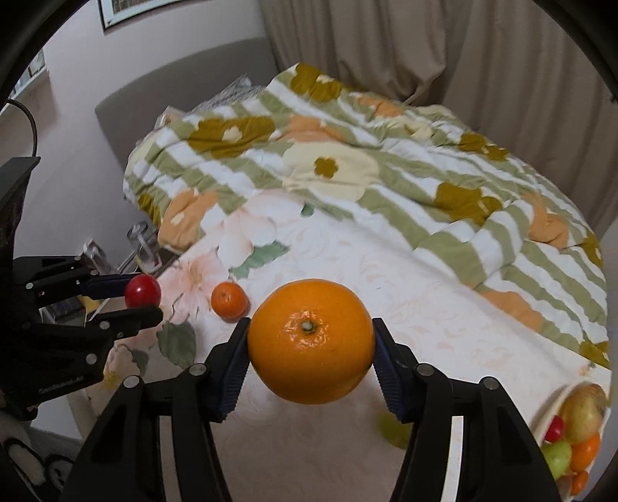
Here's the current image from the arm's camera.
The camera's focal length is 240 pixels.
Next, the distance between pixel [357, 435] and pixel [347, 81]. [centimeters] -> Estimated: 141.2 centimeters.
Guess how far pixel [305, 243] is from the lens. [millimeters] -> It's roughly 269 millimeters from the lens.
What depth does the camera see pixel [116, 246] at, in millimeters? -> 1007 millimeters or so.
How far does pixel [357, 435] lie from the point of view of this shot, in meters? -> Depth: 0.156 meters.
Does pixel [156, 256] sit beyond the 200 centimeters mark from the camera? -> Nope
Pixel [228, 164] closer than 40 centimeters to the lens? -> Nope
